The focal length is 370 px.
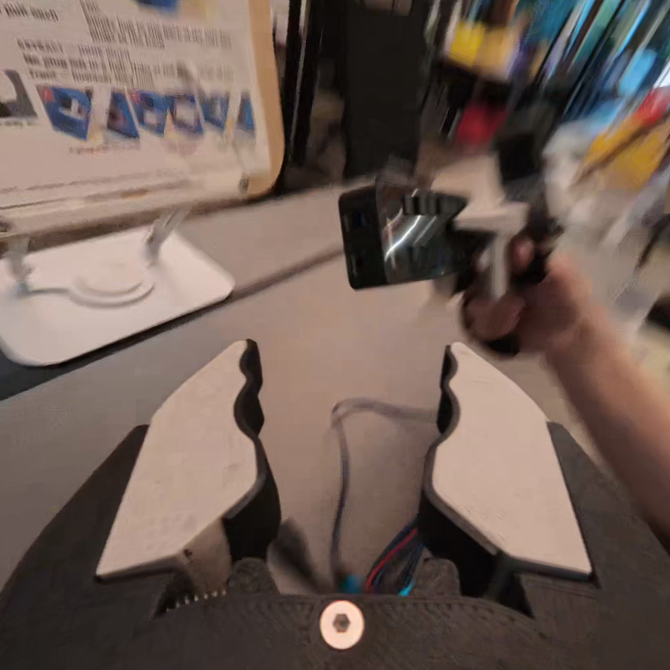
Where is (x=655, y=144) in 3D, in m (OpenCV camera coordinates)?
(1.362, -0.788, 1.581)

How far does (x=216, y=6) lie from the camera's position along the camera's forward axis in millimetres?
330

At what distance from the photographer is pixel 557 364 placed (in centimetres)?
32.1

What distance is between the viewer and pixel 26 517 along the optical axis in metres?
0.246

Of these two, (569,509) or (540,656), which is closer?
(540,656)

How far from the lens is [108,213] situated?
0.287m

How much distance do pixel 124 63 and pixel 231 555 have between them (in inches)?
13.76

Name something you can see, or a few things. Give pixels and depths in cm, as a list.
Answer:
- poster (94, 72): 28.1 cm

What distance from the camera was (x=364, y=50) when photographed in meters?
0.912

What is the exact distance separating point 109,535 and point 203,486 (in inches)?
0.66

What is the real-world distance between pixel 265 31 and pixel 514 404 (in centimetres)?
41.8

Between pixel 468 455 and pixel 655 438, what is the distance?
327 millimetres

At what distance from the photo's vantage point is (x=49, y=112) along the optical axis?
0.266 meters

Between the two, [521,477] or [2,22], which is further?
[2,22]

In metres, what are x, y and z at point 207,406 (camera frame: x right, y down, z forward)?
(-0.032, 0.019, 0.095)

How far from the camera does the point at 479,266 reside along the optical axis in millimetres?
298

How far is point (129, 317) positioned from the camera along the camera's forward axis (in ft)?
1.307

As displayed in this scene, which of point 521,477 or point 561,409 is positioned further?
point 561,409
